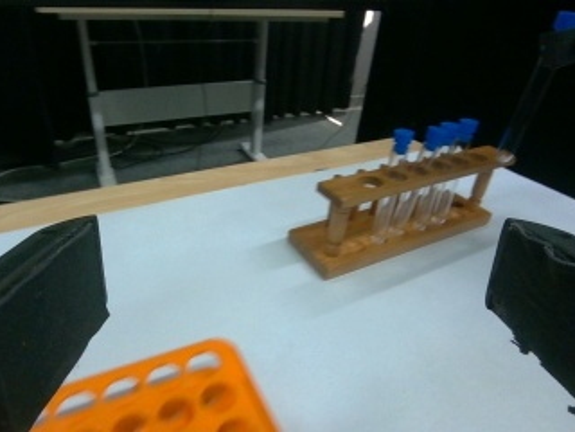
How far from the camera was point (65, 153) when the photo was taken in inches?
75.83

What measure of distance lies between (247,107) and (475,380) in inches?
71.54

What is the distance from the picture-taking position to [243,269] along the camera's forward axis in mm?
366

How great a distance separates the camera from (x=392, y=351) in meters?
0.303

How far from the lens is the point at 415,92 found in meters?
1.411

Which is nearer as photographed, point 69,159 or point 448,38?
point 448,38

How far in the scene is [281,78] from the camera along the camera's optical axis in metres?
2.459

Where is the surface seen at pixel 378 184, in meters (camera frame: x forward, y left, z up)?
(0.361, -0.081, 0.028)

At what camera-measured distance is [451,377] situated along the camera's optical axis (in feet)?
0.950

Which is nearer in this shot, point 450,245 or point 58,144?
point 450,245

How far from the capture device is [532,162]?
1.089 metres

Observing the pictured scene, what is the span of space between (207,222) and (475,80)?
43.11 inches

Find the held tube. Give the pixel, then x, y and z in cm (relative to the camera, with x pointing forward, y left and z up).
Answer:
(538, 85), at (34.8, -21.3, 11.1)

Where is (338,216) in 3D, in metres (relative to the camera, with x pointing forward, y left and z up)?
(0.349, -0.044, -0.001)

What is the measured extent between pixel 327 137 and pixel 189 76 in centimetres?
88.9

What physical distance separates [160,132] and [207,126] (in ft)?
0.953

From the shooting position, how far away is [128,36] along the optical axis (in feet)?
5.845

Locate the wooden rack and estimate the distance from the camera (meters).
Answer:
[399,220], 0.413 meters

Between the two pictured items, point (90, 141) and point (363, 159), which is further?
point (90, 141)
